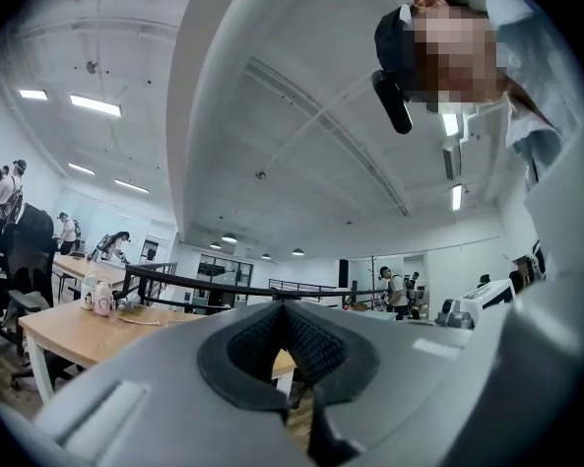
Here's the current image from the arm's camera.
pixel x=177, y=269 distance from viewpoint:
211.6 in
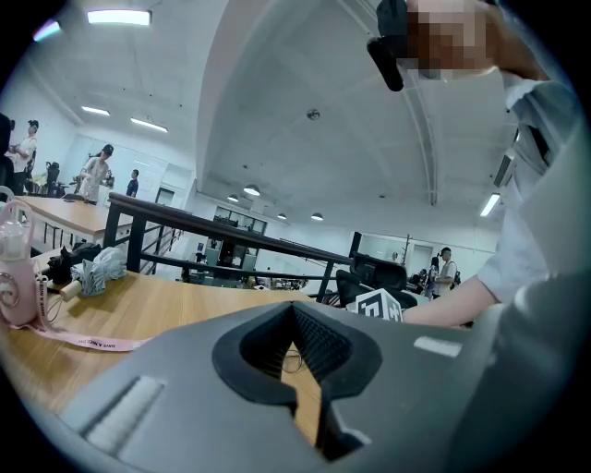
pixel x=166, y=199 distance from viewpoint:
176.3 in
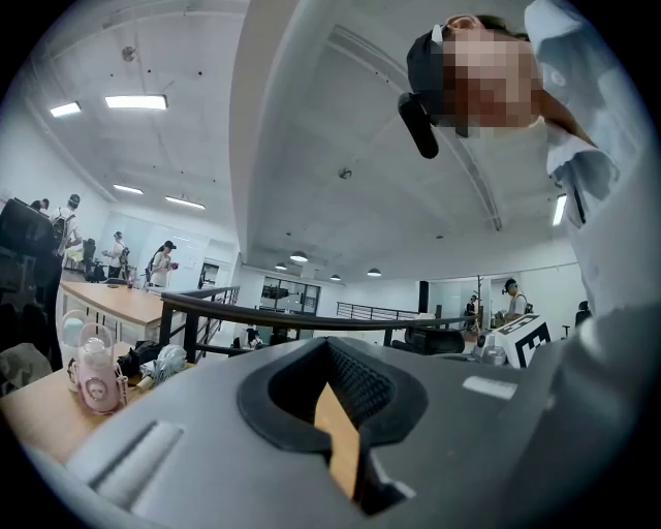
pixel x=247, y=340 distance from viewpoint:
253.9 in
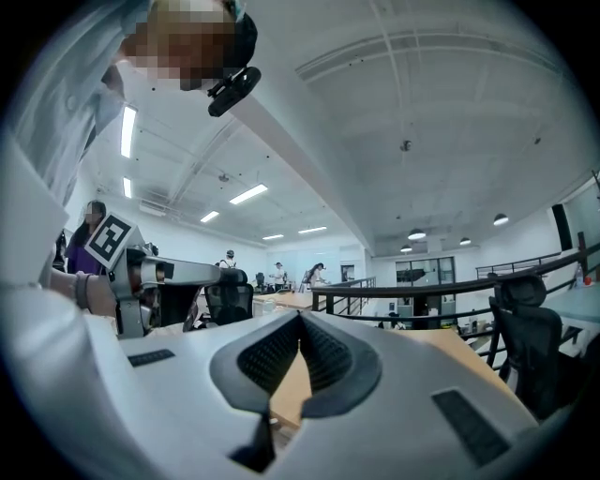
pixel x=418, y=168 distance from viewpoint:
105.3 in
